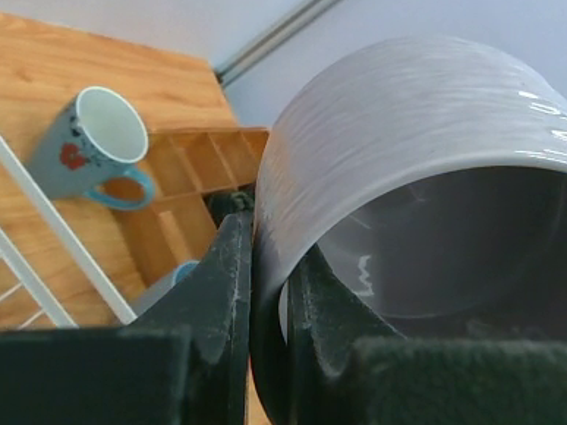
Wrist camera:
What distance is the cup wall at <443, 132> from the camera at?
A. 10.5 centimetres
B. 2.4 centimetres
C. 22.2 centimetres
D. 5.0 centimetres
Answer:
A. 10.5 centimetres
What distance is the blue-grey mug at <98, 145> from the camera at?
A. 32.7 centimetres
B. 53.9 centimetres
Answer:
B. 53.9 centimetres
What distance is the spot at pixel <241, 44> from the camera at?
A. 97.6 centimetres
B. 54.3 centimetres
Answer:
A. 97.6 centimetres
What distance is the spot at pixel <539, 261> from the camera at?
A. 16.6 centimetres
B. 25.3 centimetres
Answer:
A. 16.6 centimetres
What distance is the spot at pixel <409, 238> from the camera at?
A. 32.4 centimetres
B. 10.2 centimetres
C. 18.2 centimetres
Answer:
C. 18.2 centimetres
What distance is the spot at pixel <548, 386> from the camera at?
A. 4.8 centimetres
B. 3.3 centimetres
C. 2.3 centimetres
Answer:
B. 3.3 centimetres
